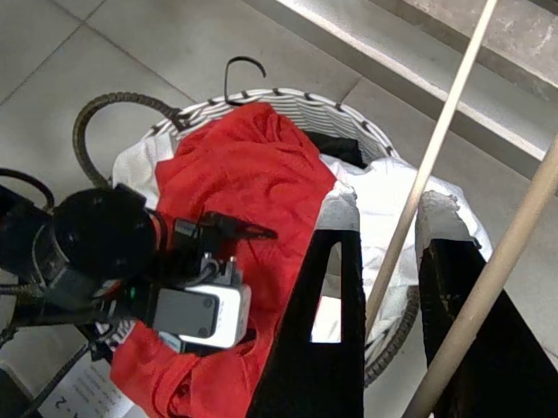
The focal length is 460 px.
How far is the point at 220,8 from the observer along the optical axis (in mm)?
1064

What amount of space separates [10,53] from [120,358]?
3.074 ft

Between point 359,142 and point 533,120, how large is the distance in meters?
0.335

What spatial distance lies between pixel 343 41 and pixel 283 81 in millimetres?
158

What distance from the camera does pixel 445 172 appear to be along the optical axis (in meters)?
0.839

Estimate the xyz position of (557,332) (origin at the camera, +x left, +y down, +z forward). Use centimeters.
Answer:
(-48.1, 21.4, 72.6)

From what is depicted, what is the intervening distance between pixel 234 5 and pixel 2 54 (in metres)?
0.552

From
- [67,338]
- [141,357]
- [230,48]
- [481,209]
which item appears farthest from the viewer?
[230,48]

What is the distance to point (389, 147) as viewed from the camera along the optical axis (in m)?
0.500

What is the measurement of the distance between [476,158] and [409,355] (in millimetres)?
386

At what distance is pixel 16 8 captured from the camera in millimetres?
1206

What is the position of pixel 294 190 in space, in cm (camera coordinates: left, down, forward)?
(-1.8, -1.9, 47.2)

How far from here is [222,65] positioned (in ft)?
3.357

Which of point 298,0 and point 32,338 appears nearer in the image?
point 32,338

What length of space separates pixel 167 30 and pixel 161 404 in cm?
84.6

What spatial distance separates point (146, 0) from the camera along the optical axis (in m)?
1.121

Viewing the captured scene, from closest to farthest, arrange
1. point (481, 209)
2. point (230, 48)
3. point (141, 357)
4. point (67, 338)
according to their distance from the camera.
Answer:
1. point (141, 357)
2. point (67, 338)
3. point (481, 209)
4. point (230, 48)

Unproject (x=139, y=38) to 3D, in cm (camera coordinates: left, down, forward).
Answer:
(30.2, -38.0, 109.3)

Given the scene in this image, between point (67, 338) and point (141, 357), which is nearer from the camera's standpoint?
point (141, 357)

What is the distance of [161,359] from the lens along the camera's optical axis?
19.10 inches

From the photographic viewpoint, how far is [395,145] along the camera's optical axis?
2.875 ft

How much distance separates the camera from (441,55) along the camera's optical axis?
2.408ft

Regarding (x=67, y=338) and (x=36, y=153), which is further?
(x=36, y=153)
